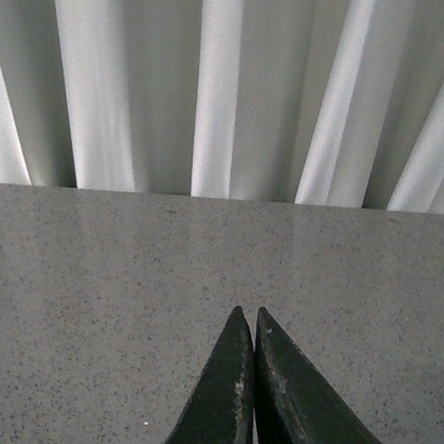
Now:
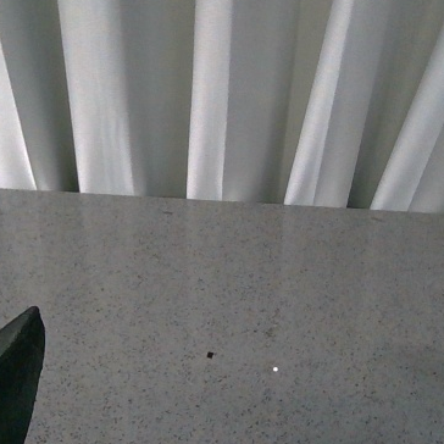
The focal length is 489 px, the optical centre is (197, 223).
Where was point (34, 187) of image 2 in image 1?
[28, 181]
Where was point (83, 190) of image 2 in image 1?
[80, 186]
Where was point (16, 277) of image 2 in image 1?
[6, 283]
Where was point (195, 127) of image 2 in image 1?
[201, 120]
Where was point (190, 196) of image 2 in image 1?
[195, 194]
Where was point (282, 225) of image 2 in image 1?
[293, 226]
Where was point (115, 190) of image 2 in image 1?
[114, 186]
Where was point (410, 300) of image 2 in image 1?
[433, 314]
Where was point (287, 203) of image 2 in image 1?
[298, 201]
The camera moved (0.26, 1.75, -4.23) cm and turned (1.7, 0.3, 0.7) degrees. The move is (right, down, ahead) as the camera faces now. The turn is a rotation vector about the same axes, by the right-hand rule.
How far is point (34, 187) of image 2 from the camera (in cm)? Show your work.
In image 1: (28, 181)
Lens distortion: small
With the camera's turn undone = (28, 181) rotated by (-1.7, -0.3, -0.7) degrees = (25, 198)
Shift in y = 198 - 187 = 11 px
Pixels from centre = 198 - 223 = -25 px
Depth = (focal length · move down - pixels from centre · move ahead) / shift = (489 · 1.75 - (-25) · (-4.23)) / 11 = (855.75 - 105.75) / 11 = 750 / 11 = 68.2 cm
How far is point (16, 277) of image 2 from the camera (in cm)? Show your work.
In image 1: (6, 283)
Lens distortion: small
With the camera's turn undone = (6, 283) rotated by (-1.7, -0.3, -0.7) degrees = (3, 300)
Shift in y = 300 - 277 = 23 px
Pixels from centre = 300 - 223 = 77 px
Depth = (focal length · move down - pixels from centre · move ahead) / shift = (489 · 1.75 - 77 · (-4.23)) / 23 = (855.75 - (-325.71)) / 23 = 1181.46 / 23 = 51.4 cm
